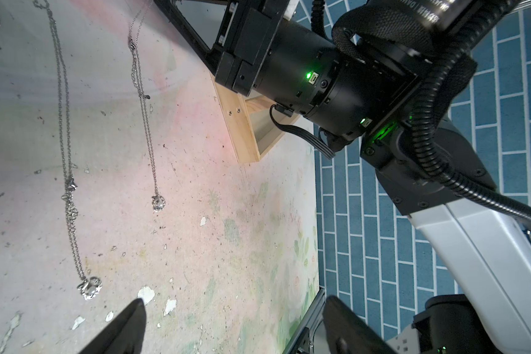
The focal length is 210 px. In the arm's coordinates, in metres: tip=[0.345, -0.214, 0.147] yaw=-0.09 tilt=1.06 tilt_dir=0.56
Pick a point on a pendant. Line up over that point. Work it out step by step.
Pendant: at (90, 287)
Where the gripper would land: (101, 256)
Gap right in the picture ~ -0.007 m
Gap up in the picture ~ -0.021 m
Picture right, in the arm's axes = (cos(yaw), sin(yaw)) = (cos(-0.09), sin(-0.09)) = (0.996, -0.090)
Picture up, in the arm's axes = (-sin(yaw), cos(yaw)) = (0.090, 0.996)
Move = gap right * picture right + gap up * picture up = -0.007 * (0.996, -0.090) + (-0.021) * (0.090, 0.996) = (-0.009, -0.020) m
New position = tip + move = (0.345, -0.214) + (-0.009, -0.020) = (0.336, -0.234) m
Distance to move = sqrt((-0.009)**2 + (-0.020)**2) = 0.022 m
Lined up already (within 0.02 m)? 0.022 >= 0.02, so no
